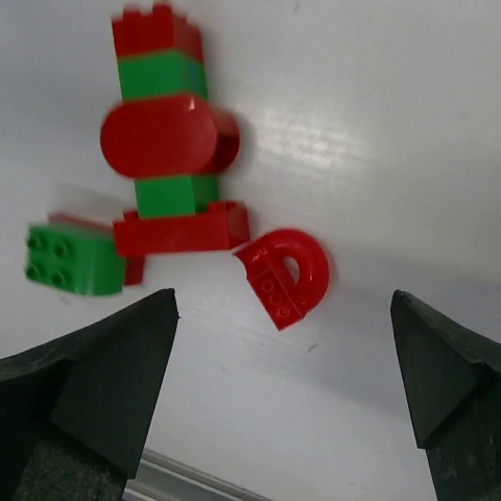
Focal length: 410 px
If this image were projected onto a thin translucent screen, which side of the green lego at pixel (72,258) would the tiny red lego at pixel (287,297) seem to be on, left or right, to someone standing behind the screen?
left
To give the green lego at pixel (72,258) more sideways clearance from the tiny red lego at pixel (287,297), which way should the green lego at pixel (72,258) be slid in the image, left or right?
left
